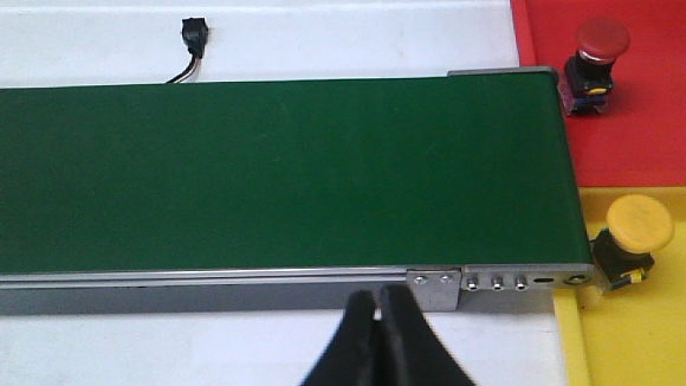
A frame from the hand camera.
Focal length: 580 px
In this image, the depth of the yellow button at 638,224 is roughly 343 mm.
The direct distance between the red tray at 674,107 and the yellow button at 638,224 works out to 185 mm.
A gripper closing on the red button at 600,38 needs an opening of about 36 mm.
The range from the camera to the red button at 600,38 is 422 mm.
